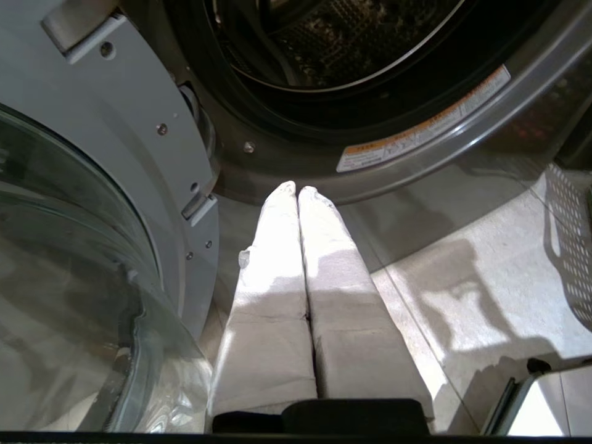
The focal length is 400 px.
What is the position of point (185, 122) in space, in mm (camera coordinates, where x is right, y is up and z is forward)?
(-74, 67, 264)

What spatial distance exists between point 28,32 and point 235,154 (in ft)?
0.88

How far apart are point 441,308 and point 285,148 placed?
0.47m

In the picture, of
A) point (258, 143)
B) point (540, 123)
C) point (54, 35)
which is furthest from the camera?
point (540, 123)

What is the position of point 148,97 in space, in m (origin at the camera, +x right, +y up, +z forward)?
(-0.088, 0.074, 0.232)

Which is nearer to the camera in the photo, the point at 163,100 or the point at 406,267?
the point at 163,100

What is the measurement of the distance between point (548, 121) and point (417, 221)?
0.23m

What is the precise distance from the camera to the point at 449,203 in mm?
684

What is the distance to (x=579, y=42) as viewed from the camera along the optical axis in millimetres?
500

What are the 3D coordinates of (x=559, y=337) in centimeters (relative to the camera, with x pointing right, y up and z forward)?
(43.8, -19.3, 70.3)

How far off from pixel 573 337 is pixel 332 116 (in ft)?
1.86

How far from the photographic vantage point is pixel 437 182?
603 mm

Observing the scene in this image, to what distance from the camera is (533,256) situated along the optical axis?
2.539 feet

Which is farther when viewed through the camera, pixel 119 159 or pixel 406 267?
pixel 406 267

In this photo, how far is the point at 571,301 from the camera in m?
0.73

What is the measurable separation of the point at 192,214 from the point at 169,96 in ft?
0.33

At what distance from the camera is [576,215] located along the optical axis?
799mm

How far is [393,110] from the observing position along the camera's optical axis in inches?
20.05

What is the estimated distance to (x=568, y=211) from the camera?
0.81 m

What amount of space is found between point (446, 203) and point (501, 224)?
0.654 ft

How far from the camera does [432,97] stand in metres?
0.51

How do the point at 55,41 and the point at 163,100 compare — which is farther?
the point at 163,100

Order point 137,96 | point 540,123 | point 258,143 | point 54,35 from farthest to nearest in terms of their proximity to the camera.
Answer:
point 540,123
point 258,143
point 137,96
point 54,35
